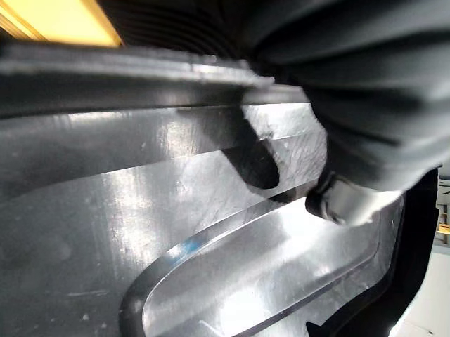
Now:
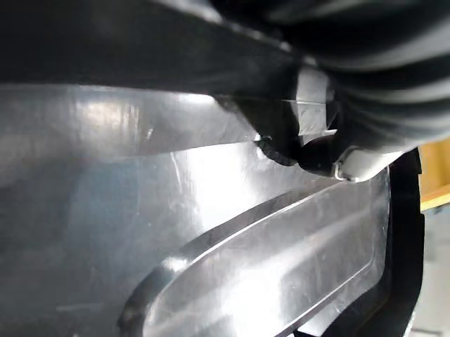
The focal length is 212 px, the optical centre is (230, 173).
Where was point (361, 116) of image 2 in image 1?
on the gripper
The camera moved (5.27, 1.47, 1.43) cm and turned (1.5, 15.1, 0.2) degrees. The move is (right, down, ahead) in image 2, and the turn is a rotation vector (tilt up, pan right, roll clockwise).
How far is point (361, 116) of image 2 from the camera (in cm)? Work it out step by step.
In image 1: it moves with the camera, so can't triangulate
Estimated depth ≈ 6.7 cm
